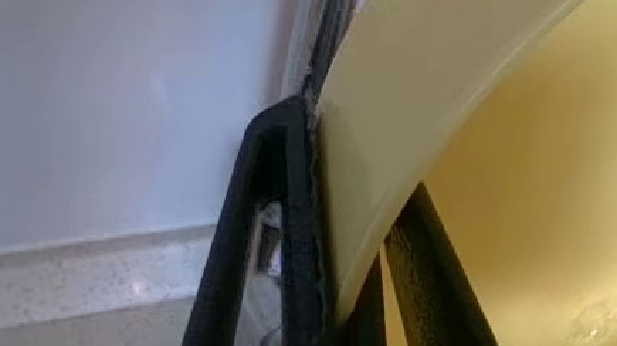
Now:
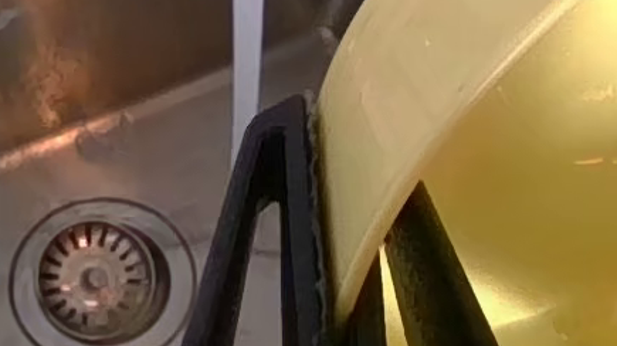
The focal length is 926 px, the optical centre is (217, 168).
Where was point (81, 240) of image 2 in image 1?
out of view
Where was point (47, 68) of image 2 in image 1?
out of view
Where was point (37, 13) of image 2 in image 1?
out of view
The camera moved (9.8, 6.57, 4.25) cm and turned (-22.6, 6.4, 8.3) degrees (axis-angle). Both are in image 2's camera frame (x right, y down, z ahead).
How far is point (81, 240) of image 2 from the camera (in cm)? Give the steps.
Match in image 1: out of view, so can't triangulate
Depth ≈ 62.5 cm
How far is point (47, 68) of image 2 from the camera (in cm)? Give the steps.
Match in image 1: out of view, so can't triangulate
Depth ≈ 58.4 cm
